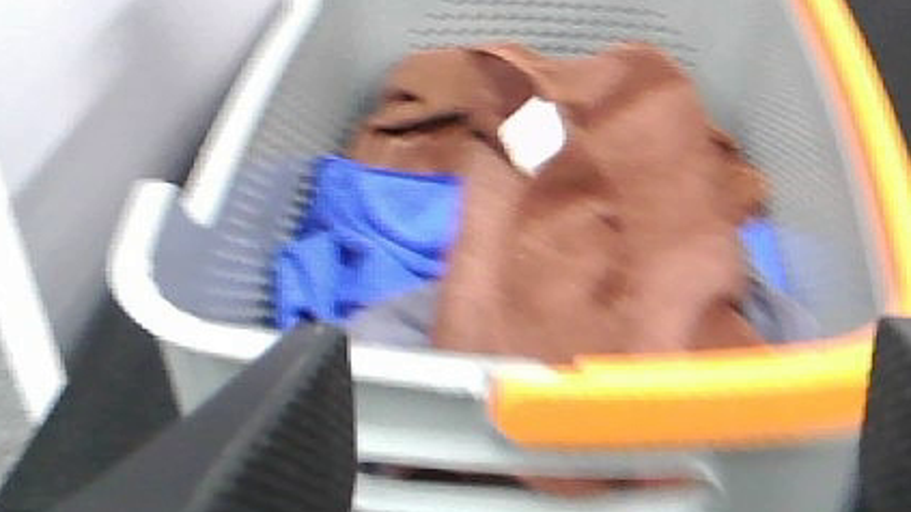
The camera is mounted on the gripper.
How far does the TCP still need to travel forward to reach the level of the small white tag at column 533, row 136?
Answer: 0.386 m.
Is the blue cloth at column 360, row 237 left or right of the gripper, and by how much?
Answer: 0.112 m left.
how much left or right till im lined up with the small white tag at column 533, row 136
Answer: 0.031 m left.
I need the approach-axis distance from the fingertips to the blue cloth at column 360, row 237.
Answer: 0.356 m.
